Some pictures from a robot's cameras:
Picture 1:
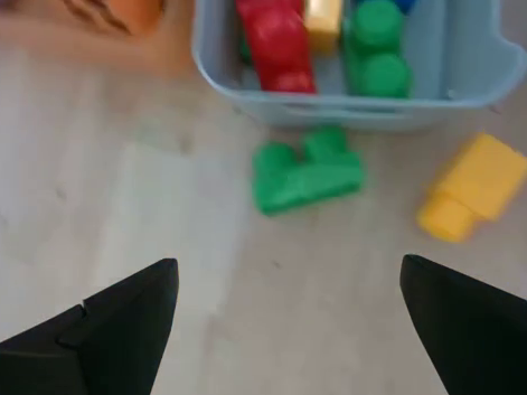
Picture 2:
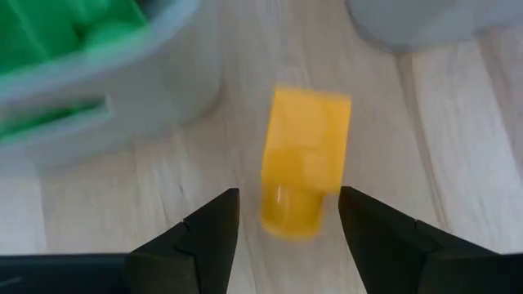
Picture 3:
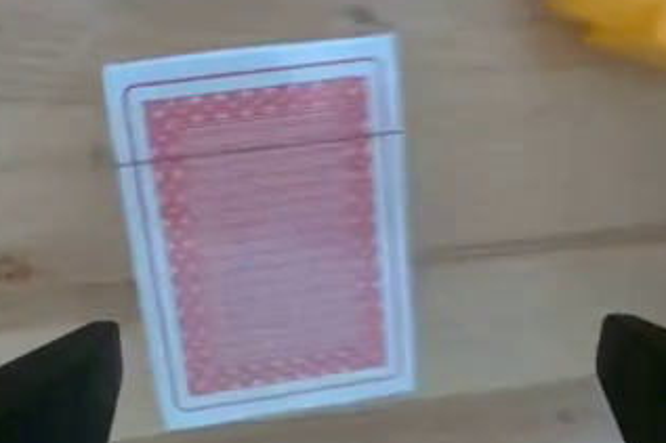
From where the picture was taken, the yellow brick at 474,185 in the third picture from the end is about 0.189 m away.
